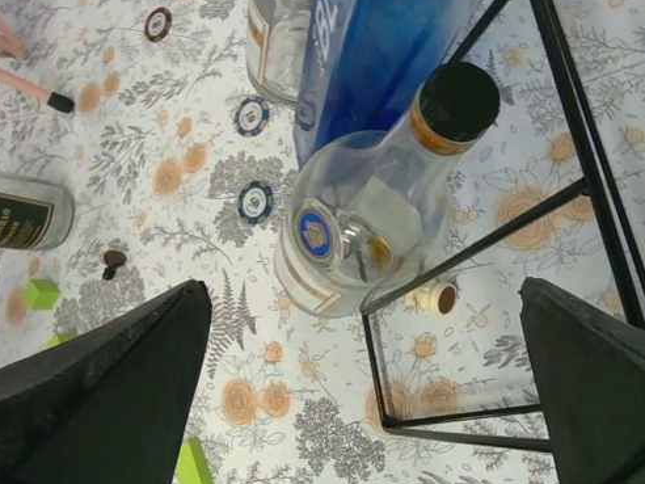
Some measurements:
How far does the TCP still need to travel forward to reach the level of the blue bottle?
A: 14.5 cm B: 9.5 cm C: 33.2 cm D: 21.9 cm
A
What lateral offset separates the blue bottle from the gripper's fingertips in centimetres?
1.3 cm right
